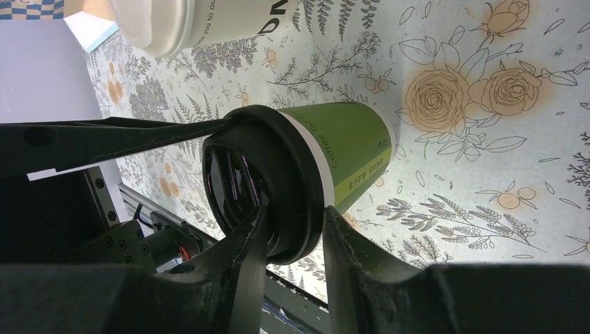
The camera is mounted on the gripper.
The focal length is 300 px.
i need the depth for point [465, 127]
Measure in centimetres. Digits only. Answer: 19.0
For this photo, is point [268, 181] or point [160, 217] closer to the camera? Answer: point [268, 181]
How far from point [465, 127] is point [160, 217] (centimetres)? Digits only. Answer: 58.7
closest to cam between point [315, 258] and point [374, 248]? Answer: point [374, 248]
